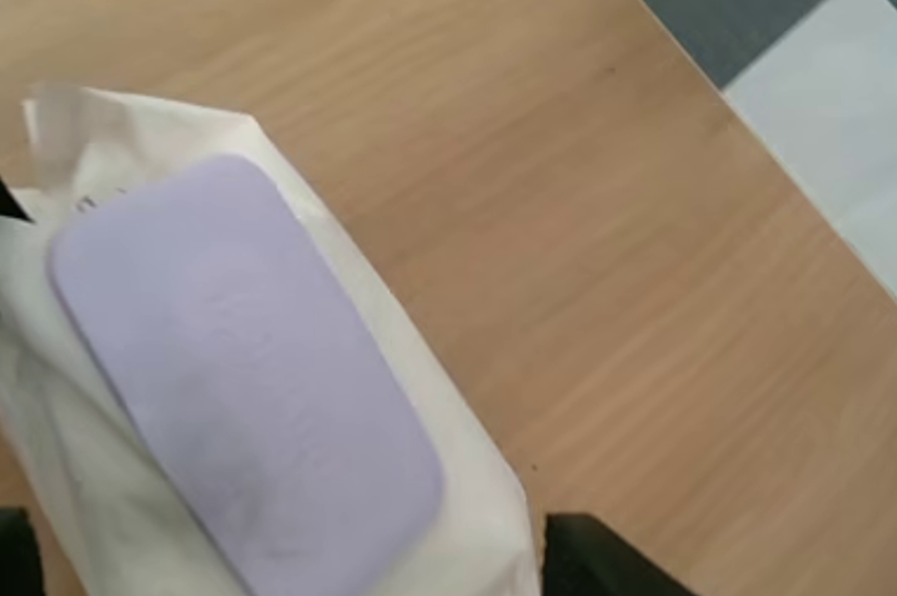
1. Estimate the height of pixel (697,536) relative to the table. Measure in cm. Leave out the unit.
0.0
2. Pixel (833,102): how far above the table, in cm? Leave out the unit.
3.2
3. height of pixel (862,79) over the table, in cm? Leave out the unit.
4.7
